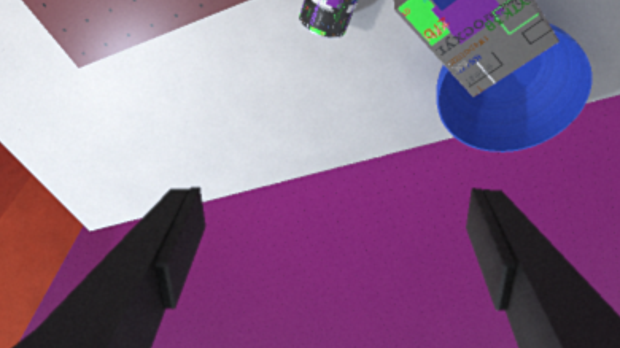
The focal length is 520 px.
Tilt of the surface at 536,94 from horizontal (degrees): 41
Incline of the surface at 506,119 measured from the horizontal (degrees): 51
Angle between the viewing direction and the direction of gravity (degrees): 43
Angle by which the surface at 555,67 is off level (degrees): 43
